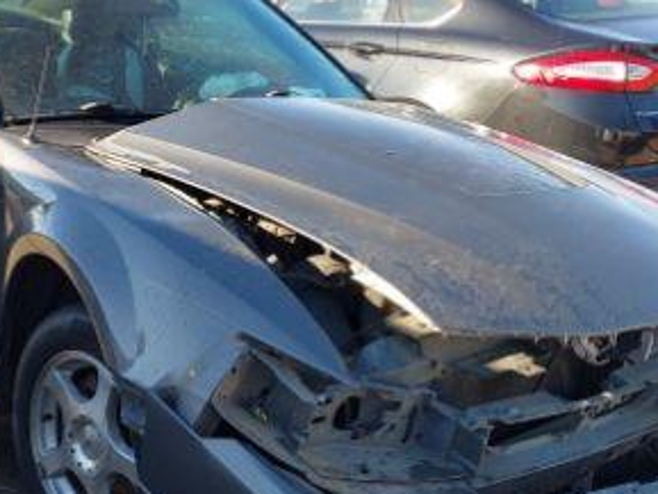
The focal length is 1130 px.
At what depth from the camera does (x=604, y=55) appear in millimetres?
5977

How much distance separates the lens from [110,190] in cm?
305

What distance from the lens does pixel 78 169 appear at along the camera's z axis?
10.4ft

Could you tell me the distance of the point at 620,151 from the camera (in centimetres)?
590

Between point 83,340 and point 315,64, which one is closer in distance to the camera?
point 83,340

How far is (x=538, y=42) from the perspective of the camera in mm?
6112

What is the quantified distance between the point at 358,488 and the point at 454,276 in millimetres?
534

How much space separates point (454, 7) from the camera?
21.3 feet

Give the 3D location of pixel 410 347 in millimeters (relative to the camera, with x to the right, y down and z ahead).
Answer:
(192, 240, 2729)

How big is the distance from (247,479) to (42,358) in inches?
38.9

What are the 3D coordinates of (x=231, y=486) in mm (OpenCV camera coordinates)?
(-208, 512, 2395)

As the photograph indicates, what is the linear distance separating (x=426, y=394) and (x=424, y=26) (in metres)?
4.24

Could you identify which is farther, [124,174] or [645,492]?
[124,174]

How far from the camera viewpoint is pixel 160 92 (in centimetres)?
391

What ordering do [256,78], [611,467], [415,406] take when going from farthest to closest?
[256,78], [611,467], [415,406]

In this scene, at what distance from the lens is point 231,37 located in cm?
427

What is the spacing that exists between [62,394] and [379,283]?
1025 millimetres

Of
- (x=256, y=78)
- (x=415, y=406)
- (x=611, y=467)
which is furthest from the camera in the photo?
(x=256, y=78)

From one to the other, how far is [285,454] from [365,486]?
19 centimetres

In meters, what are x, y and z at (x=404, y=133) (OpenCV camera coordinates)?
(0.23, -0.35, 3.58)

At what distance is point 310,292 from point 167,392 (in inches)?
19.5

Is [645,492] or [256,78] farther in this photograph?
[256,78]

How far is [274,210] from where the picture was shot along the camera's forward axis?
2833 mm
